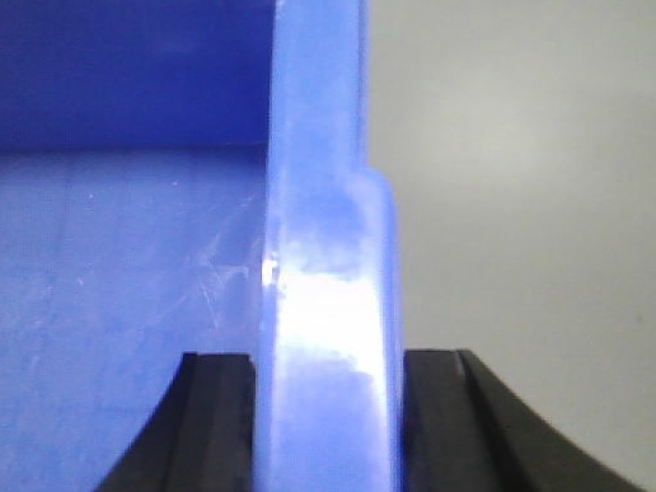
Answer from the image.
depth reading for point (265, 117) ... 28 cm.
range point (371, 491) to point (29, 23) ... 21 cm.
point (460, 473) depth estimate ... 8 cm.
